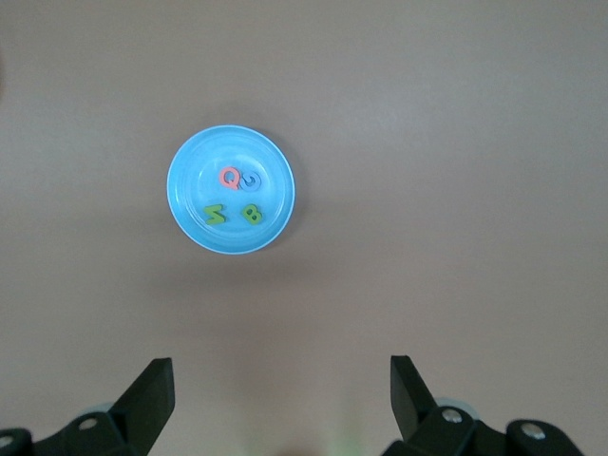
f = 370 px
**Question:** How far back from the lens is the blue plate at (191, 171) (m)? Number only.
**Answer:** 0.575

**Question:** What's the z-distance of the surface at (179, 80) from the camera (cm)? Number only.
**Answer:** 55.7

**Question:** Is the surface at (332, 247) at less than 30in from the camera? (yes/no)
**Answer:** yes

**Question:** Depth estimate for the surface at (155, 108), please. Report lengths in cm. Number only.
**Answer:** 56.8

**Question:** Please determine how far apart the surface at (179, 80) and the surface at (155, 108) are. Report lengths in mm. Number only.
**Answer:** 58

